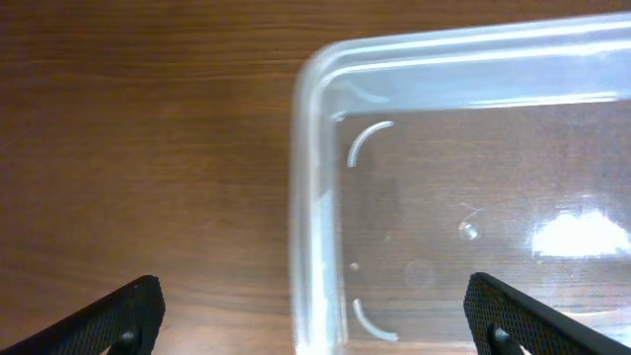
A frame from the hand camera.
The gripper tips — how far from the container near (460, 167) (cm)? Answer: 15.3
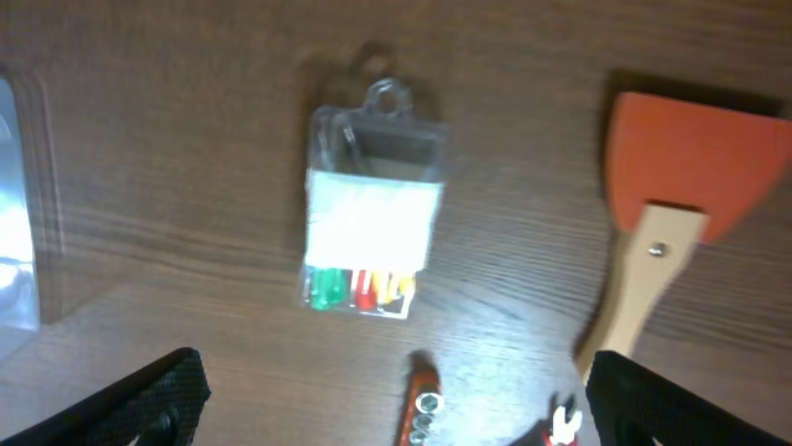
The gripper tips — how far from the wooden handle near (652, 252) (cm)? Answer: 19.7
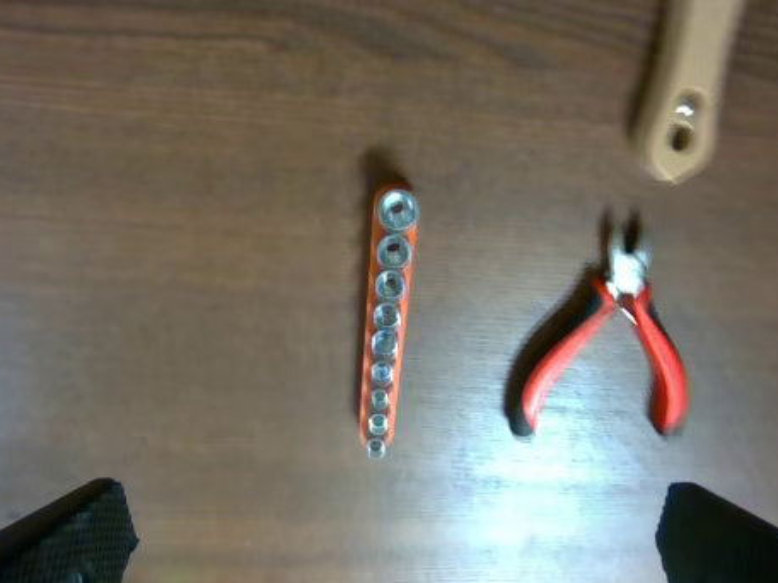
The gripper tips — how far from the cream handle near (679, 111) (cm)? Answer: 19.4
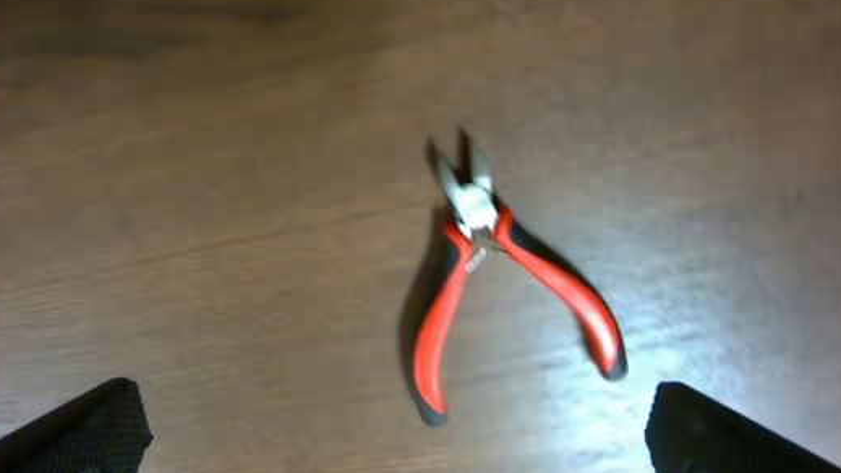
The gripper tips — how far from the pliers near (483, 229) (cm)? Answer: 10.4
